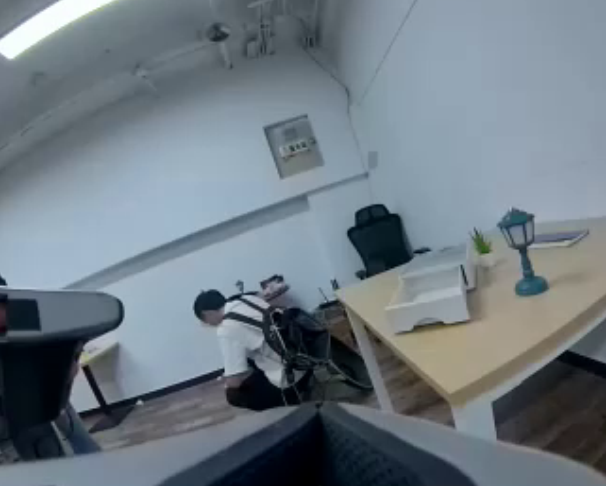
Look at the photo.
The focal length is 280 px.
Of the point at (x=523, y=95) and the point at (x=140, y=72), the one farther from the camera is the point at (x=140, y=72).
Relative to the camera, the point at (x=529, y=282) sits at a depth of 0.51 meters.
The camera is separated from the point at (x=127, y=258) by 2.55 meters.
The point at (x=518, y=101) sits 0.99 meters from the camera.
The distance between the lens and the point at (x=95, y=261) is 2.53 meters.
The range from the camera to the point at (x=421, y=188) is 2.06 meters.
